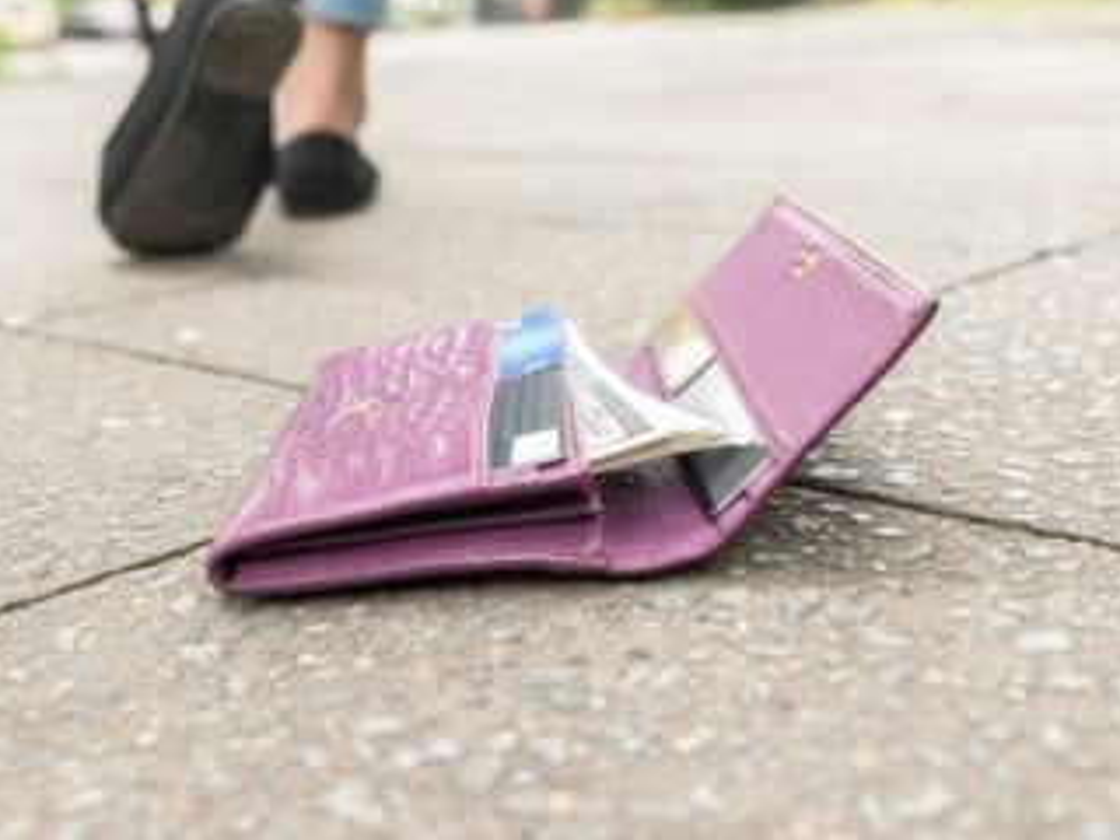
Q: How long is the open wallet at [544, 432] in actual size? In centimetres, please. Leave out the unit.
A: 21.5
Q: Where along the depth axis is the open wallet at [544, 432], counting from the camera? In centimetres, please. Leave out the unit.
A: 52.8
